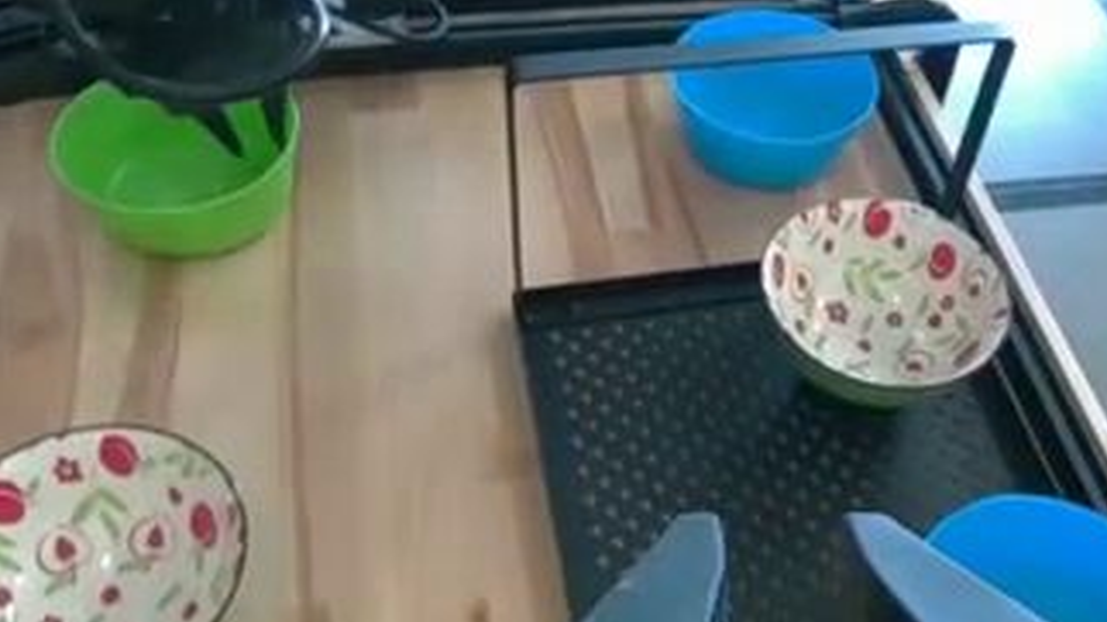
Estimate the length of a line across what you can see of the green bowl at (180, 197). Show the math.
Physical size ≈ 11.9 cm
Edge pixels: (54, 164), (294, 182)
Size in pixels = √((294 − 54)² + (182 − 164)²) = 241 px
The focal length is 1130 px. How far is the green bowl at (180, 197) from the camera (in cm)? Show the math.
Distance from the camera = focal length × physical size ÷ size in pixels = 1130 × 11.9 ÷ 241 = 55.8 cm
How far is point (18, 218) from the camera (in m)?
0.581
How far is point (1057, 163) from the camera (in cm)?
201.2
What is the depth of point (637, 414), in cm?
53.7
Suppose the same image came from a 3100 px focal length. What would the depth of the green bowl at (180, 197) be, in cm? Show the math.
Distance from the camera = focal length × physical size ÷ size in pixels = 3100 × 11.9 ÷ 241 = 153.1 cm
